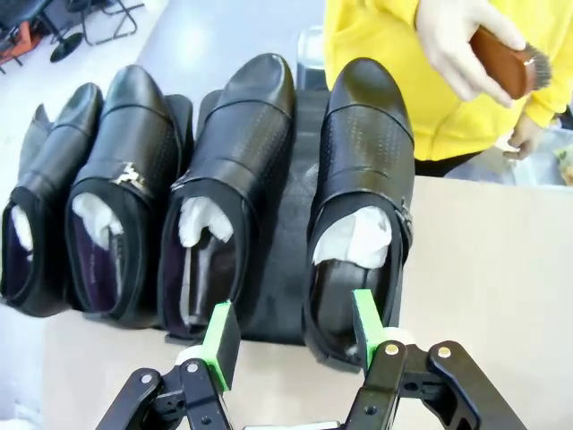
Question: Along the viewing direction, how far away is point (536, 82)?
(A) 21.8 cm
(B) 103.0 cm
(C) 10.0 cm
(D) 47.4 cm
Answer: A

Question: Can you tell how far point (192, 184) is from the camera?
(A) 47.5 cm
(B) 32.2 cm
(C) 21.9 cm
(D) 70.0 cm
Answer: C

Question: So how far away from us is the low matte-black stand at (286, 269) in this picture?
(A) 17.3 cm
(B) 30.5 cm
Answer: B

Question: From where this photo was taken, how far away is point (515, 210)?
(A) 20.3 cm
(B) 37.9 cm
Answer: B

Question: Distance from camera to point (286, 32): does it exceed 300 cm?
(A) No
(B) Yes
Answer: A

Question: Which lies at a shorter distance from the camera: point (97, 210) or point (485, 206)?
(A) point (97, 210)
(B) point (485, 206)
Answer: A

